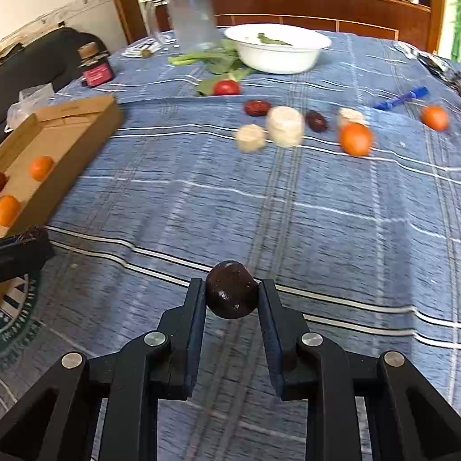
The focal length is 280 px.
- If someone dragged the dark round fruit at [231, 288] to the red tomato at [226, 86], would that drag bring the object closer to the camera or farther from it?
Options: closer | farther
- farther
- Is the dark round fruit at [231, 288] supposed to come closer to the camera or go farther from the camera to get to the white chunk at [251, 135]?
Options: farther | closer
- farther
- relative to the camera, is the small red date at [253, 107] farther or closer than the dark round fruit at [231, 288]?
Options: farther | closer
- farther
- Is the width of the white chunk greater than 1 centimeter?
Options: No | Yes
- Yes
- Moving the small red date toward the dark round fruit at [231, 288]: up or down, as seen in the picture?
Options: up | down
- down
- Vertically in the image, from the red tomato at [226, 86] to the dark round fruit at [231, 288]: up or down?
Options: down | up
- down
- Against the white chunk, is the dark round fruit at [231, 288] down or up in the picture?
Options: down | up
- down
